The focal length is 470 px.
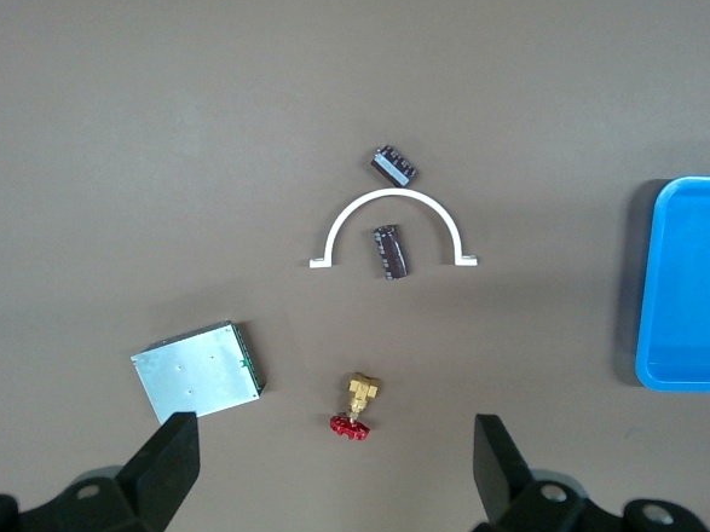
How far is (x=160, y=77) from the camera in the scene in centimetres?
54.6

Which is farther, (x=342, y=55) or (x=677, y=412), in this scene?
(x=677, y=412)

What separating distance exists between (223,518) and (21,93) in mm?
595

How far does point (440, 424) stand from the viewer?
24.25 inches

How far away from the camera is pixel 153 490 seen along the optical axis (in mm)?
121

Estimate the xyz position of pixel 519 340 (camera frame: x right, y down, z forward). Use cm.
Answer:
(21.0, 9.5, 59.3)

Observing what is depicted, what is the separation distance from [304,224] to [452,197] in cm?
18.3

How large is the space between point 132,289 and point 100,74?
25.7 cm

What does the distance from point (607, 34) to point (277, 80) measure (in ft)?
1.264

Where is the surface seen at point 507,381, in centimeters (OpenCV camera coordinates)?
(19.8, 15.0, 60.3)

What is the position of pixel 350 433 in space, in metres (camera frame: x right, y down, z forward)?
(-0.006, 0.208, 0.583)

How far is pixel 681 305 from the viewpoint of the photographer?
1.903 feet

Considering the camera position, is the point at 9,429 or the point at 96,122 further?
the point at 9,429

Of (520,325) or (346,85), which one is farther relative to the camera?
(520,325)

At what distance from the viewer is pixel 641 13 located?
52.3cm

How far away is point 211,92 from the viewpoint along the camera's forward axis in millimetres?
548

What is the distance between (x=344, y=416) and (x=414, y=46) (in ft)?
1.509

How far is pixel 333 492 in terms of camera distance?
637 millimetres

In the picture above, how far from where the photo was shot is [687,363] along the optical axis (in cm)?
59.1

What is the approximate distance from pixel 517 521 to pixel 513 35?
560 millimetres

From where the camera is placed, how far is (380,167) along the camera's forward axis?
0.535 meters
